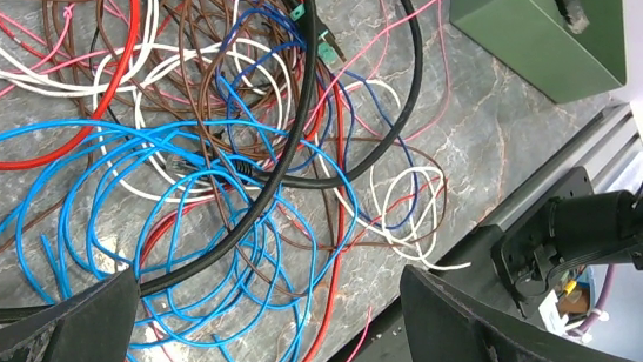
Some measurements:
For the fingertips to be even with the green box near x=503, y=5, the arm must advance 0.280 meters.
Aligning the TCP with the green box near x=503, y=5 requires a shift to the right.
